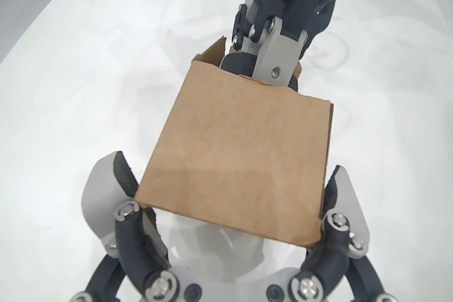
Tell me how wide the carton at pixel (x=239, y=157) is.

Approximately 0.085 m.

